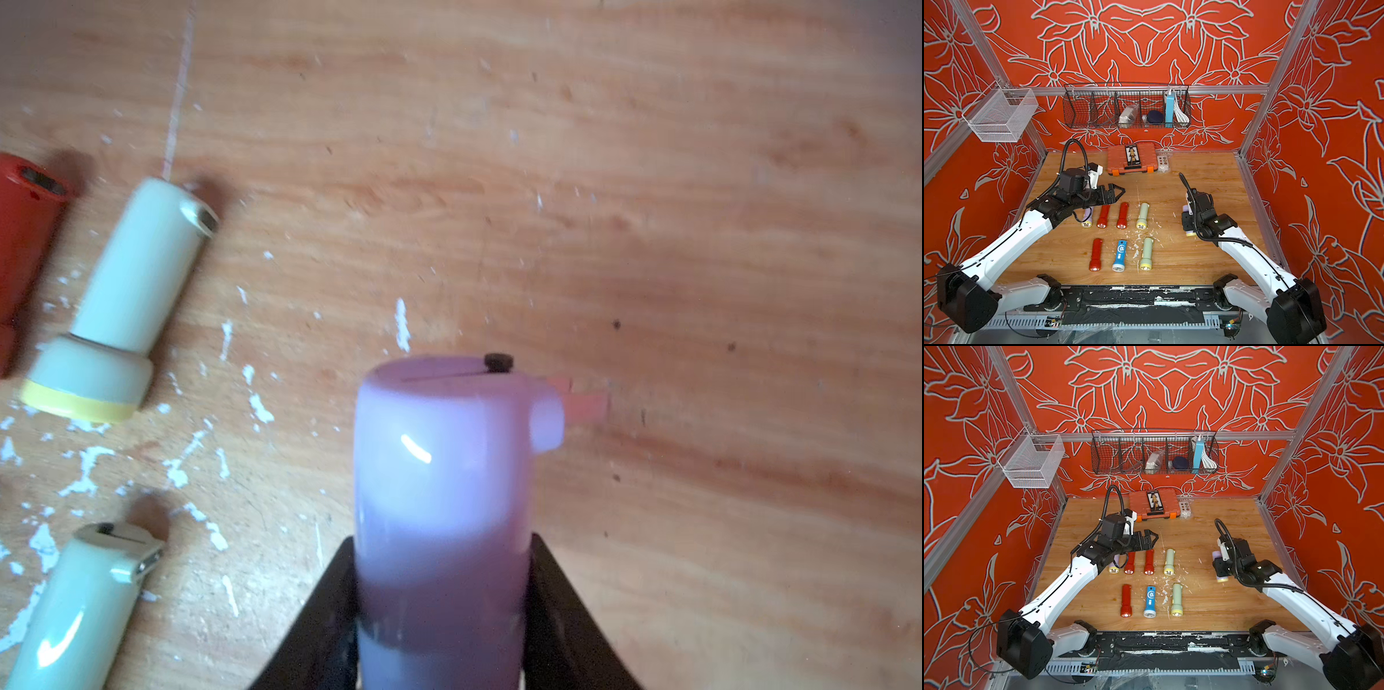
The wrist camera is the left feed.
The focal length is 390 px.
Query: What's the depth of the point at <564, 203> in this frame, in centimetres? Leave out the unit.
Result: 22.9
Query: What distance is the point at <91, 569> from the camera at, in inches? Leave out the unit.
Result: 6.9
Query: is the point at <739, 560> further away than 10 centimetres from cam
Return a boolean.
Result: True
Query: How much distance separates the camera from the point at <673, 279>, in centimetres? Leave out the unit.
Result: 22.1
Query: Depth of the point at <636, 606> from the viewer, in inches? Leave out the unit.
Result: 7.7
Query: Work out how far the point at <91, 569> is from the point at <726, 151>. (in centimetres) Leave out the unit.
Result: 39.2
